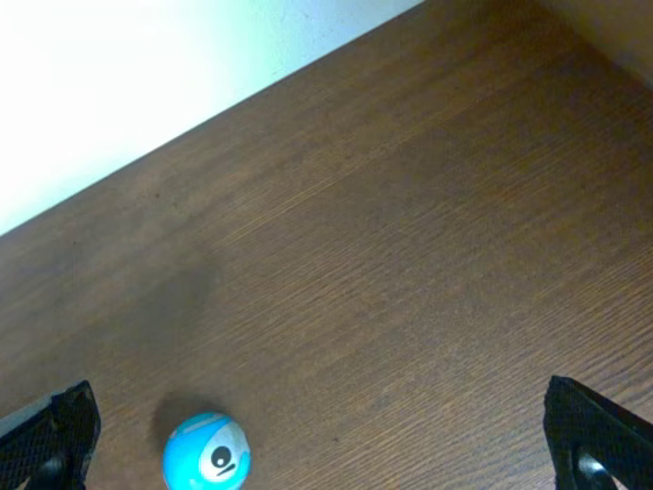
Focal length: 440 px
Depth comparison of the spot at (490,75) and the spot at (249,388): the farther is the spot at (490,75).
The spot at (199,395) has a depth from the camera of 35.1 centimetres.
Measured in 3D, the distance from the spot at (442,153) to the spot at (55,86) is 34.3 centimetres.
From the lens, the spot at (55,86) is about 35.8 centimetres away.
The direct distance between the spot at (199,395) and the spot at (4,406) works out to 17.9 centimetres.
Seen from the camera, the spot at (4,347) lies at a depth of 39.2 centimetres.
The distance between the lens and the spot at (4,406) is 36.9 centimetres.
